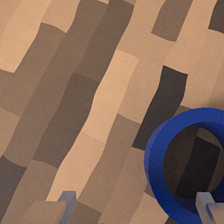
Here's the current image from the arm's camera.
Relative to the camera, point [134, 207] sits at a depth of 19.9 centimeters.
Looking at point [112, 122] and point [154, 183], the camera sits closer to point [154, 183].
Seen from the camera, point [139, 124] lies at a depth of 20.9 centimeters.
A string stretched from point [154, 183] to point [180, 61] would measure 13.7 centimeters.
The Euclidean distance from point [134, 207] to point [171, 221] measures 4.0 centimeters.
The segment joining point [139, 124] and point [112, 122] has a length of 2.9 centimeters.
As far as I can tell, point [180, 61] is 21.5 centimeters from the camera.
